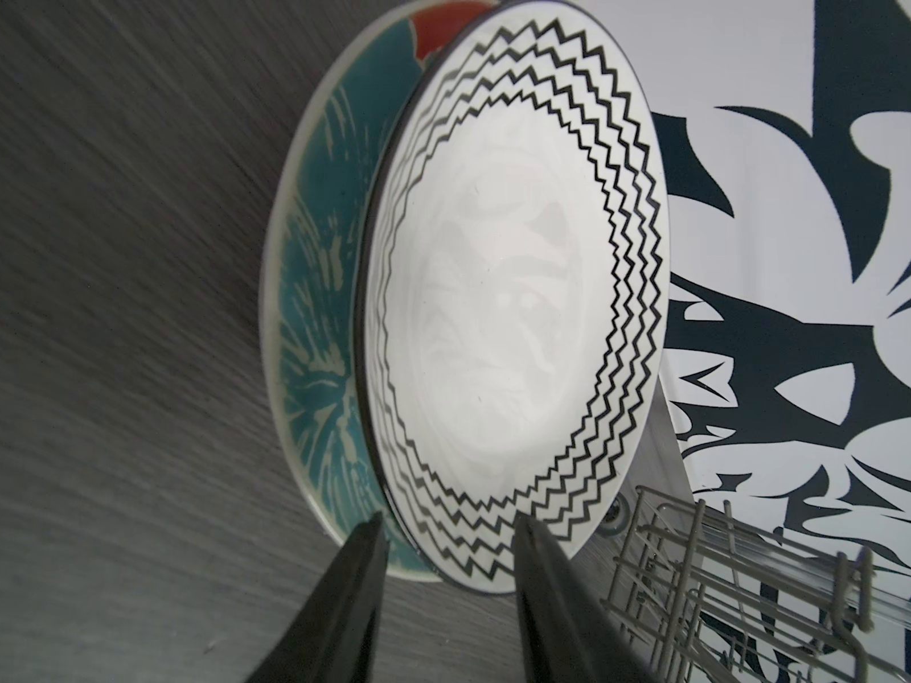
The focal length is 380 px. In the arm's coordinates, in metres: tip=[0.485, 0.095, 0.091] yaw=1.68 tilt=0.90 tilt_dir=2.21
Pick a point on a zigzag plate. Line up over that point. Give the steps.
Zigzag plate: at (508, 296)
Going straight down, the gripper lands at: (414, 527)
Gap right in the image ≈ 0.087 m
Gap up in the image ≈ 0.059 m
Image right, in the arm's axes = (cos(yaw), sin(yaw)) = (cos(1.68), sin(1.68)) = (-0.109, 0.994)
Image up, in the arm's axes = (-sin(yaw), cos(yaw)) = (-0.994, -0.109)
Move = gap right · image right + gap up · image up = 0.087 · (-0.109, 0.994) + 0.059 · (-0.994, -0.109) = (-0.068, 0.080) m
New position = tip + move = (0.485, 0.095) + (-0.068, 0.080) = (0.417, 0.175) m
Distance to move = √((-0.068)² + 0.080²) = 0.105 m
Already lined up (within 0.02 m)? 0.105 ≥ 0.02, so no
